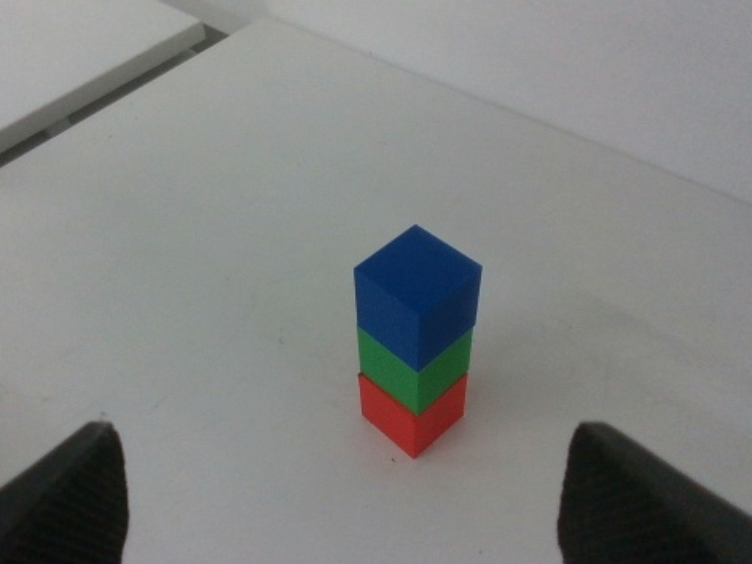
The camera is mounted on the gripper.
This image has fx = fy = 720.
**Question:** need to line the fingers up with the blue cube, which way, left or right?
**Answer:** right

**Question:** Would a 0.1 m advance of the TCP along its approach vector fall short of the blue cube? Reply YES or NO.
**Answer:** YES

